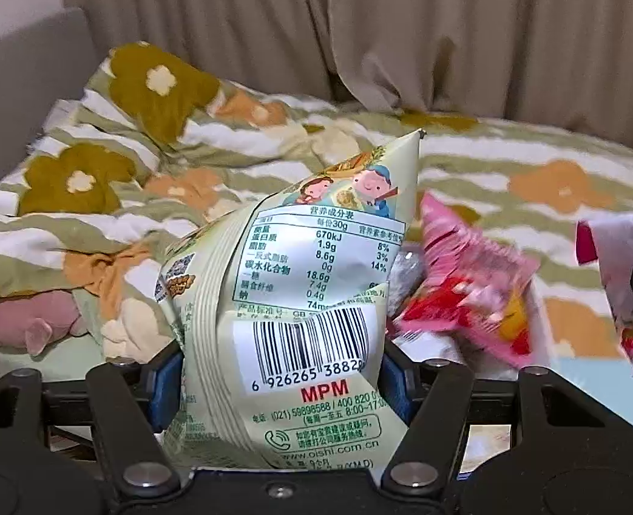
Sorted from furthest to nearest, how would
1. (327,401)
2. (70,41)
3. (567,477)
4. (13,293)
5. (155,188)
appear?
(70,41) → (155,188) → (13,293) → (327,401) → (567,477)

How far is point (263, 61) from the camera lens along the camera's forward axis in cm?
141.3

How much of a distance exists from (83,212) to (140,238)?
182 mm

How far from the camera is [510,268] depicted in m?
0.313

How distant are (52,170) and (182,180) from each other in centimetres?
32.5

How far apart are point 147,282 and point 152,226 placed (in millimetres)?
139

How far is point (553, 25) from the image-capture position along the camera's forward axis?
1147 mm

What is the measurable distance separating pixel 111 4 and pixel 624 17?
67.73 inches

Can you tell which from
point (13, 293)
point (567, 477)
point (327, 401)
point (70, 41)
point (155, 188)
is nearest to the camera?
point (567, 477)

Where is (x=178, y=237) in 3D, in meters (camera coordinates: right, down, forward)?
(-0.249, -0.036, 0.789)

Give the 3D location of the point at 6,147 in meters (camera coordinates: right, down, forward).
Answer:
(-0.835, -0.294, 0.992)

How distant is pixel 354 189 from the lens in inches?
4.98

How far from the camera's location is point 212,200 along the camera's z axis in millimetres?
966

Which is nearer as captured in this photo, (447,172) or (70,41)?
(447,172)

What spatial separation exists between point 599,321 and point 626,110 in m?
0.974

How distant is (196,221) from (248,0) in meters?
0.861

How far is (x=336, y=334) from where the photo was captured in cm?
11.7

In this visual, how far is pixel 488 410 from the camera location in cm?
9.8

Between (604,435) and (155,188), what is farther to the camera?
(155,188)

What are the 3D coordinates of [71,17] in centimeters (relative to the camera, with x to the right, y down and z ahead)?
(-81.8, -81.5, 121.3)

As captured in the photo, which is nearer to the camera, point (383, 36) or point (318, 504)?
point (318, 504)

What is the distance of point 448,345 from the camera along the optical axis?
30.4 centimetres

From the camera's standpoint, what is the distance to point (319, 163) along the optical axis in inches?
41.87
